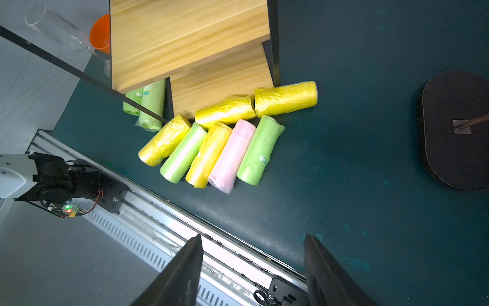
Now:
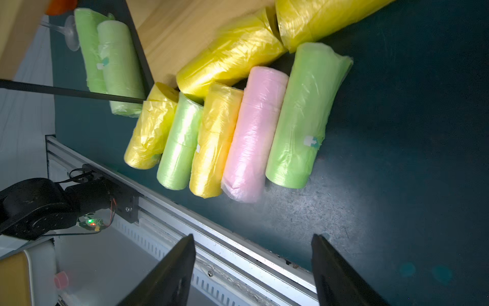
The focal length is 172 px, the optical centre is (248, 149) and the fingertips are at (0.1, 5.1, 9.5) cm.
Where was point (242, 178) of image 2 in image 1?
[223, 174]
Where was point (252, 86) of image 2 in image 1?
[238, 128]
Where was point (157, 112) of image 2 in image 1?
[177, 129]
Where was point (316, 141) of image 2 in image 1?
[265, 159]
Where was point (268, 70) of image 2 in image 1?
[247, 122]
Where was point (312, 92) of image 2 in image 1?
[266, 137]
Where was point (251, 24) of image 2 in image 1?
[242, 101]
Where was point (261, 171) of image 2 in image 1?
[234, 173]
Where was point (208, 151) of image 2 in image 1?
[205, 157]
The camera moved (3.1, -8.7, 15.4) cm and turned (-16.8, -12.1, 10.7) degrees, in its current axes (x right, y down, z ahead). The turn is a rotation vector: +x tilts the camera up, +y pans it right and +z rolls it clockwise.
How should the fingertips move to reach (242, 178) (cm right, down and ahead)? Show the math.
In image 1: (223, 174)
Lens distortion: small
Corrected for the turn = (223, 174) rotated by (16.8, 12.1, -10.7) degrees = (260, 124)
Disparity in y = 124 − 178 = -54 px
Pixels from centre = 124 − 149 = -25 px
Depth = (focal length × move down − pixels from centre × move ahead) / disparity = (172 × (-8.7) − (-25) × 15.4) / (-54) = (-1496.4 − (-385)) / (-54) = -1111.4 / (-54) = 20.6 cm
Right of the camera ≈ -0.7 cm
Down from the camera ≈ 3.2 cm
From the fingertips = (right, down, depth) − fingertips = (-0.7, 3.2, 20.6) − (0.1, 5.1, 9.5) = (-0.8, -1.9, 11.1) cm
Is that point where the fingertips would close? no
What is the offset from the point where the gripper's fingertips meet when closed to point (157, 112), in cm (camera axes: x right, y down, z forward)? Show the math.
In image 1: (177, 129)
Lens distortion: small
Corrected for the turn = (177, 129) rotated by (16.8, 12.1, -10.7) degrees = (206, 89)
Disparity in x = 206 − 157 = 49 px
Pixels from centre = 206 − 248 = -42 px
Depth = (focal length × move right − pixels from centre × move ahead) / disparity = (172 × 3.1 − (-42) × 15.4) / 49 = (533.2 − (-646.8)) / 49 = 1180 / 49 = 24.1 cm
Right of the camera ≈ -12.8 cm
Down from the camera ≈ -5.0 cm
From the fingertips = (right, down, depth) − fingertips = (-12.8, -5.0, 24.1) − (0.1, 5.1, 9.5) = (-12.9, -10.1, 14.6) cm
Is that point where the fingertips would close? no
